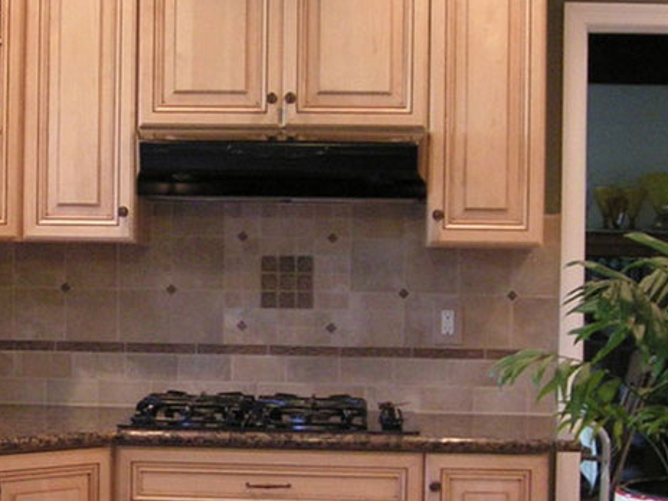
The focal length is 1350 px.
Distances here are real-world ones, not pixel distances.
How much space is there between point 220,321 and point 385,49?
97 cm

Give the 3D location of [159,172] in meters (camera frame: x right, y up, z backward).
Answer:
(-0.49, 0.22, -3.73)

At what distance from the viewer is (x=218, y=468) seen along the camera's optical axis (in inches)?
140

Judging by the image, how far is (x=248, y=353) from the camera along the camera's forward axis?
4.10m

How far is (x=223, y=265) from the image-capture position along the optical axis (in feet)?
13.4

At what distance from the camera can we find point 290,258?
4096mm

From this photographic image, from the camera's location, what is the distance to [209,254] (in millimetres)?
4091

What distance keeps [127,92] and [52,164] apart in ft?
0.96

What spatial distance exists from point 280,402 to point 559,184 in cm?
105

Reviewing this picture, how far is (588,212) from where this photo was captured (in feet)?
21.4

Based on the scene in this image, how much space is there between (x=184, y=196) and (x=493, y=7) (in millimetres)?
999

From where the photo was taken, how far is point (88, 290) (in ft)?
13.4

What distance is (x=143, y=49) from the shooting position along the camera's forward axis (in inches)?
148

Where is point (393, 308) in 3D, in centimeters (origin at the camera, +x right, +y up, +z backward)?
(18, -18, -408)

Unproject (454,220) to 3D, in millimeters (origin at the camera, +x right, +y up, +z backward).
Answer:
(331, 81, -3767)

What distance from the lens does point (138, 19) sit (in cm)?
376

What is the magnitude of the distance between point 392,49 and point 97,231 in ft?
3.16

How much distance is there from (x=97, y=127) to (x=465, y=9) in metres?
1.07
